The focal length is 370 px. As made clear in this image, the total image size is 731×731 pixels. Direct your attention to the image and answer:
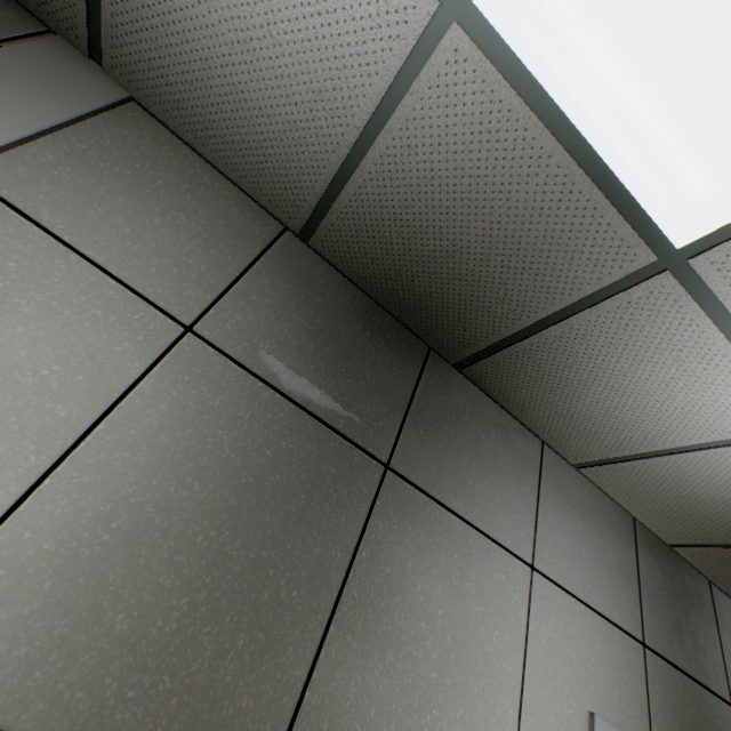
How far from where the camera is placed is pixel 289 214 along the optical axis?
63.2 inches

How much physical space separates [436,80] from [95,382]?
1334 millimetres

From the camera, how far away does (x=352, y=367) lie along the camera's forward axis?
5.24ft

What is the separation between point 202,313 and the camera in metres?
1.32

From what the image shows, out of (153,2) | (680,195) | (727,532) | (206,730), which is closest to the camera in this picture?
(206,730)

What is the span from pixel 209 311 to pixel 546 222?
1226mm

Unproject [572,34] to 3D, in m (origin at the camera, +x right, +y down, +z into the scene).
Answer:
(0.51, -0.82, 0.90)

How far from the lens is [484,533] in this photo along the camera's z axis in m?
1.65

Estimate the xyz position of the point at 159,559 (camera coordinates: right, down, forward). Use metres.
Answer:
(-0.57, 0.53, 1.00)

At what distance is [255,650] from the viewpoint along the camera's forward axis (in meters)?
1.04

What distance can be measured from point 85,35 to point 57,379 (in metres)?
1.32

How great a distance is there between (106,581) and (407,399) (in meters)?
1.22

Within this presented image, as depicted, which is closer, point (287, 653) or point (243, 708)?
point (243, 708)

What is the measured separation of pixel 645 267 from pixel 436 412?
98 centimetres

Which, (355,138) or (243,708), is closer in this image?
(243,708)

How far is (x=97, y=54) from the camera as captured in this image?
1.41 meters

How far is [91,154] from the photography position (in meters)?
1.32

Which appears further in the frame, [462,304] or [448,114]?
[462,304]

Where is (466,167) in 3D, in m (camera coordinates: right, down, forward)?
(0.33, -0.66, 1.21)

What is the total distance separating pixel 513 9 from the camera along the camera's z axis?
2.98 feet

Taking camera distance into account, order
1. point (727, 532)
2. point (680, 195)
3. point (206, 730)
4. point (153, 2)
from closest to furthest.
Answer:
point (206, 730), point (680, 195), point (153, 2), point (727, 532)

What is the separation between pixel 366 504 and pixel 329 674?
51 cm

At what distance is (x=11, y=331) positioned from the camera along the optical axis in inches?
39.8
